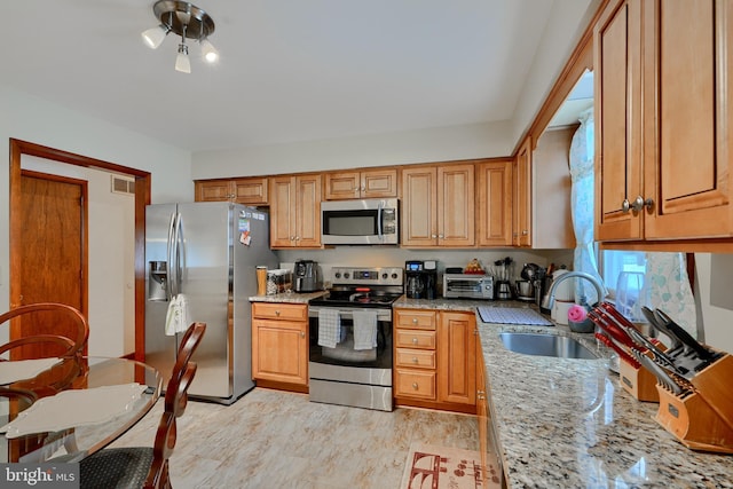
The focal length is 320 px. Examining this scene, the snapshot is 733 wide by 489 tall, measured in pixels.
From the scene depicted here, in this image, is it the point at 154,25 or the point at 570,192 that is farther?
the point at 570,192

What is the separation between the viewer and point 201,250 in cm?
280

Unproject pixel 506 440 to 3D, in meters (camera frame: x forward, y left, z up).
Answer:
(0.80, -0.35, -0.49)

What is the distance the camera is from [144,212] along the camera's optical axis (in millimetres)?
2975

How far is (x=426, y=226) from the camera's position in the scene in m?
2.92

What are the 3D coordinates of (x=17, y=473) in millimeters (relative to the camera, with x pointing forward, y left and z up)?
(1006, 1092, -718)

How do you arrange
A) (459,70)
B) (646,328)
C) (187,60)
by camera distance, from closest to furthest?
(646,328)
(187,60)
(459,70)

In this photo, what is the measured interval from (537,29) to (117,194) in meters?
4.37

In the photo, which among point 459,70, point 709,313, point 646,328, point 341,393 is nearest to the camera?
point 709,313

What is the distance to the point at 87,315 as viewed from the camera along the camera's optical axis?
3.45 metres

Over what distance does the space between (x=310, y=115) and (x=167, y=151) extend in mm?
1708

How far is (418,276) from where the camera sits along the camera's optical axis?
9.68 feet

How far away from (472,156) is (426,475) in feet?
7.79

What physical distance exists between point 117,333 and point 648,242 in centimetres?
467

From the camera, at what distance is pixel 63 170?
329 centimetres

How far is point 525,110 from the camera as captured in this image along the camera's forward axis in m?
2.10

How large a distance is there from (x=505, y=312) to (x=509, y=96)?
60.1 inches

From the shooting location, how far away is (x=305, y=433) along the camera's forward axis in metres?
2.34

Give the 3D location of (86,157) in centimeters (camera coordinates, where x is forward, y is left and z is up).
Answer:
(255, 222, 69)

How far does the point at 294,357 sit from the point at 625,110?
9.21 ft

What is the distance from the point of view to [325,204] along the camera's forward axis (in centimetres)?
312

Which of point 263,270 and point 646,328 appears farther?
point 263,270

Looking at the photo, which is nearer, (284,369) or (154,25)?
(154,25)
